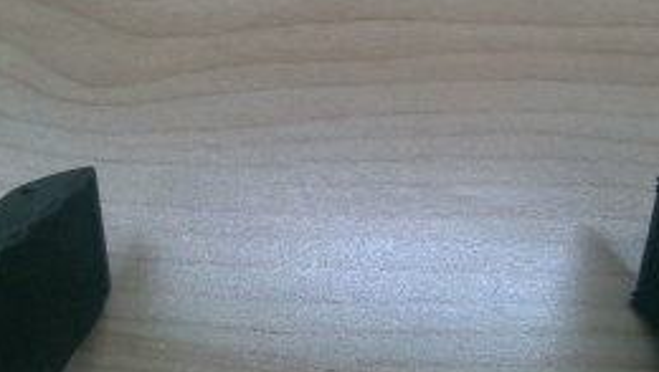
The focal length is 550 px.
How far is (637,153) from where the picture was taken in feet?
0.364

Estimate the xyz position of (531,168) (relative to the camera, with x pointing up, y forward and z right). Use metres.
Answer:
(0.004, 0.109, 0.040)

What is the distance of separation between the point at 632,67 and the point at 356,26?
6.1cm

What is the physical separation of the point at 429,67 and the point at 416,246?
0.041 metres

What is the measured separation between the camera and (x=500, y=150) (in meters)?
0.111

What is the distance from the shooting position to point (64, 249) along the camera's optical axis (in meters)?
0.073

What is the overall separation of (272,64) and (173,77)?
21mm

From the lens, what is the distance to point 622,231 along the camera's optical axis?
104mm

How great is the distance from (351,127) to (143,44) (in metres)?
0.050

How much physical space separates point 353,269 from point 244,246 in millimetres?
20

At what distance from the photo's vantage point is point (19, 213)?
69mm

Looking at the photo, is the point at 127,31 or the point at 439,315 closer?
the point at 439,315

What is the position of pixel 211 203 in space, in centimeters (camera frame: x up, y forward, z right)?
(-0.3, 10.6, -2.3)

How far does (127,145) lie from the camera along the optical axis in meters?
0.110

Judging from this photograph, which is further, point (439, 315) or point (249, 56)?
point (249, 56)

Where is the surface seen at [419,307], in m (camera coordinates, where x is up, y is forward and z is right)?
(-0.021, 0.098, 0.016)

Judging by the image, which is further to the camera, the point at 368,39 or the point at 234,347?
the point at 368,39

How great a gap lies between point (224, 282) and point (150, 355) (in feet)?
0.056

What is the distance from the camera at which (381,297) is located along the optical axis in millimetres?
99

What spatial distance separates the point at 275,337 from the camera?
3.78 inches

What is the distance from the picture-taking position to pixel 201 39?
0.121 meters
